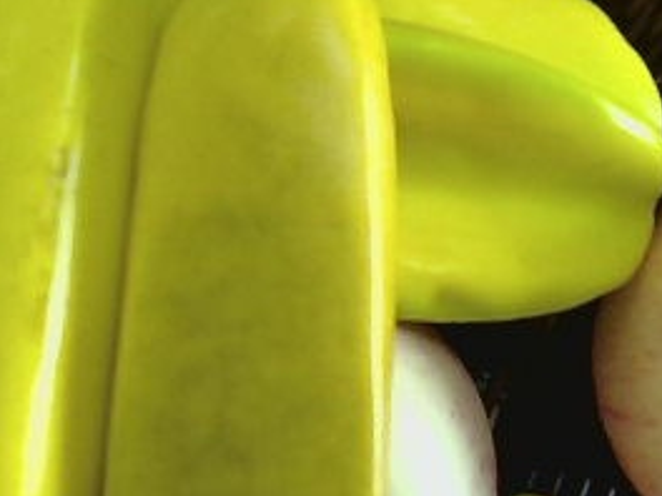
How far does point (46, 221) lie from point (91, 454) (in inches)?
1.24

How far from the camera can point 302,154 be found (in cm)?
15.1

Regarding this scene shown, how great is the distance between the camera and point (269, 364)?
0.150 metres

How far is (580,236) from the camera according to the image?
0.197m

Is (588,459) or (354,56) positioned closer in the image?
(354,56)

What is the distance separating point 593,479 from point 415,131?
0.102m

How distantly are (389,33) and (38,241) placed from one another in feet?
0.217

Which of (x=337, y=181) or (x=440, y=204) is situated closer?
(x=337, y=181)

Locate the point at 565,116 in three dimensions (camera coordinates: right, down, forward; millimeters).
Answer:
(38, -21, 188)

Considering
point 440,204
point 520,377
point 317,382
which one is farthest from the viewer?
point 520,377

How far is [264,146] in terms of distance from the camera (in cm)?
15.2

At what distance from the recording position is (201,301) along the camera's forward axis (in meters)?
0.151

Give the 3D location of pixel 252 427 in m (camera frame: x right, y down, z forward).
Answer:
(-0.010, 0.023, 0.150)

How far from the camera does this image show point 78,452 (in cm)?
15.5

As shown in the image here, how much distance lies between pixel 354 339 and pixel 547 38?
0.074 metres

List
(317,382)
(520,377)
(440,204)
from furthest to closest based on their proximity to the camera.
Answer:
(520,377)
(440,204)
(317,382)

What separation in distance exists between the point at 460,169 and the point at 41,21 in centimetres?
7.1

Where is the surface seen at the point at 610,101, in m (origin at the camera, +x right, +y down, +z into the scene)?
(0.047, -0.024, 0.192)

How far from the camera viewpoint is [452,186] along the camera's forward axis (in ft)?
0.622

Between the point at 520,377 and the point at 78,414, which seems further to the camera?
the point at 520,377

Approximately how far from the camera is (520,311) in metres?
0.199

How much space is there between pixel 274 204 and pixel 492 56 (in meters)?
0.054

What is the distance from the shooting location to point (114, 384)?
0.156m
